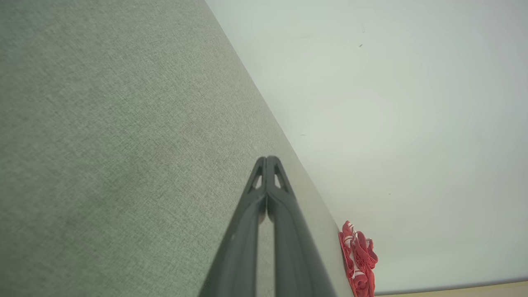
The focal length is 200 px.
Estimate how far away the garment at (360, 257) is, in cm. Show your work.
Physical size ≈ 9.7 cm
Edge pixels: (345, 261), (376, 255)
Size in the image = √((376 - 345)² + (261 - 255)²) = 32 px
Distance = focal length × physical size / size in the image = 200 × 9.7 / 32 = 60.6 cm
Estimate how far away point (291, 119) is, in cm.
67.2
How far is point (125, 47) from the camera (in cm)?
19.2
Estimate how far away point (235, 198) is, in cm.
25.9
